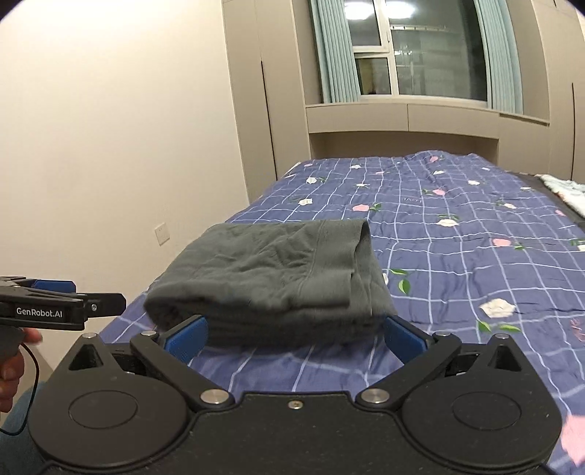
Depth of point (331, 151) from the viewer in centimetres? 196.2
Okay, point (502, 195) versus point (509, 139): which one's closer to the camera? point (502, 195)
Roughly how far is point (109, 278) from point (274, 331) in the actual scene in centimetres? 110.4
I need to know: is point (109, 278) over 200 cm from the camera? Nope
